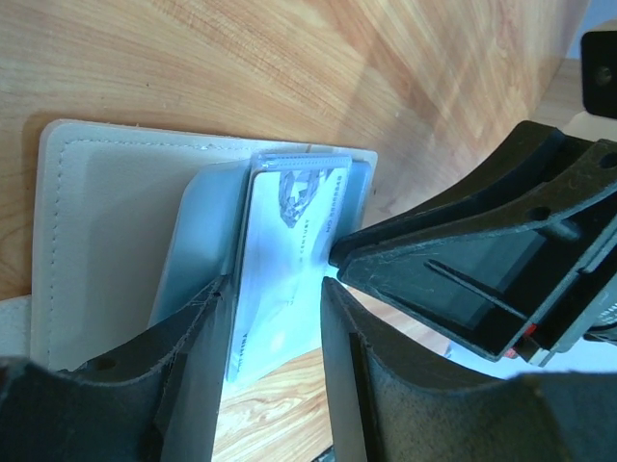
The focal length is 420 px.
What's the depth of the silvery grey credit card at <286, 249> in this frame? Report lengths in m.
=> 0.16 meters
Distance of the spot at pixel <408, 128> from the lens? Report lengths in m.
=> 0.25 meters
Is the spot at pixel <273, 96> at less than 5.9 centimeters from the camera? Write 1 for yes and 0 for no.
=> 0
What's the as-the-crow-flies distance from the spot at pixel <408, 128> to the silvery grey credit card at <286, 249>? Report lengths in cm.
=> 13 centimeters
